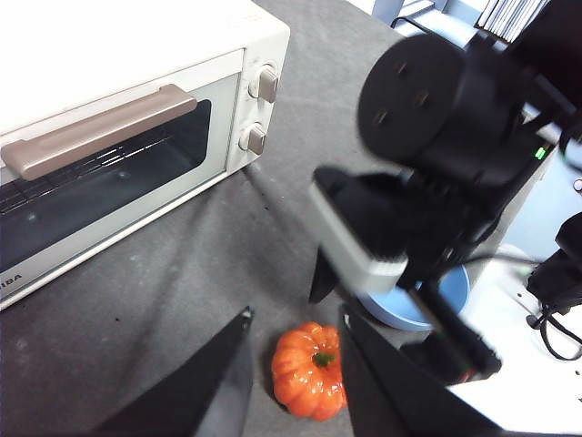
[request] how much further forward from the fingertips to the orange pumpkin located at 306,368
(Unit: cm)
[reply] About 19 cm.
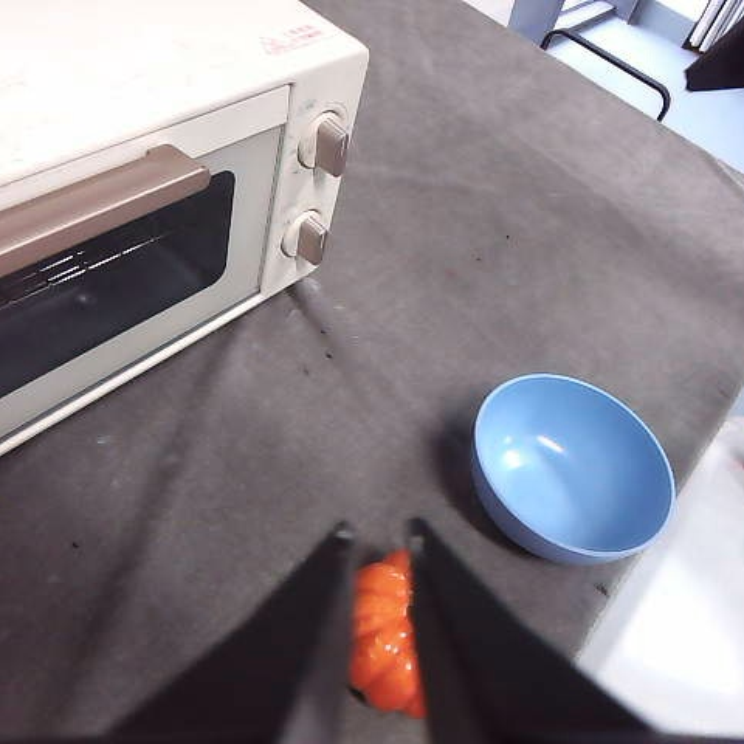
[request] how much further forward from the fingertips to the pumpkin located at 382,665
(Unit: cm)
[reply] About 18 cm.
